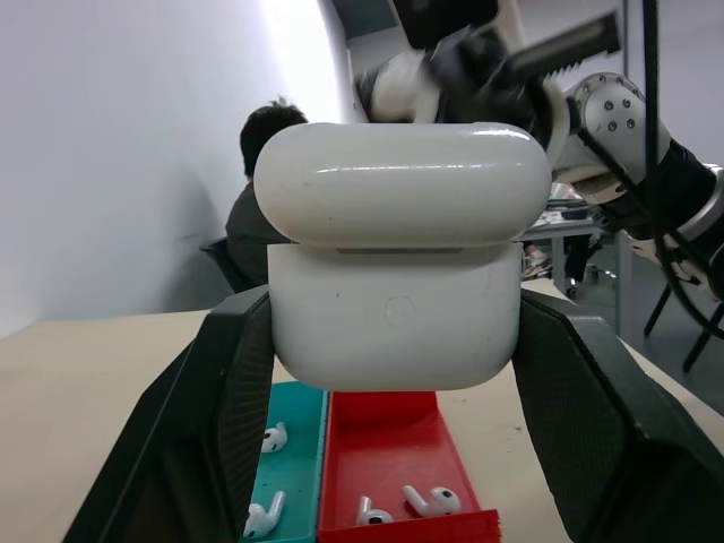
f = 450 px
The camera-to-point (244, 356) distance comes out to seven centimetres.
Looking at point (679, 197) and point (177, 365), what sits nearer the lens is point (177, 365).
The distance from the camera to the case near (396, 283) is eight centimetres.
